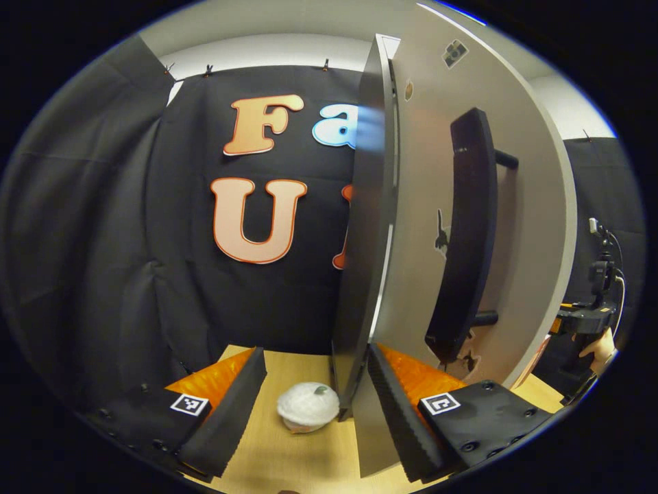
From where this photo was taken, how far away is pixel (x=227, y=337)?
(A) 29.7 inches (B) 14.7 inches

A

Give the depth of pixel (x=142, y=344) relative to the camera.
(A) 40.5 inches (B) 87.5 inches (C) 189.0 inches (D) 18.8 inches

D

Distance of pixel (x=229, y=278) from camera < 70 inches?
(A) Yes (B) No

A

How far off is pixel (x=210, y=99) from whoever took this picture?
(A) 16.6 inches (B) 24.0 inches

B

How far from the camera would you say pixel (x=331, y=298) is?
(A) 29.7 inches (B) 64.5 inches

A

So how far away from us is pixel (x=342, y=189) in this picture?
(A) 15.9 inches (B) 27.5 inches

B

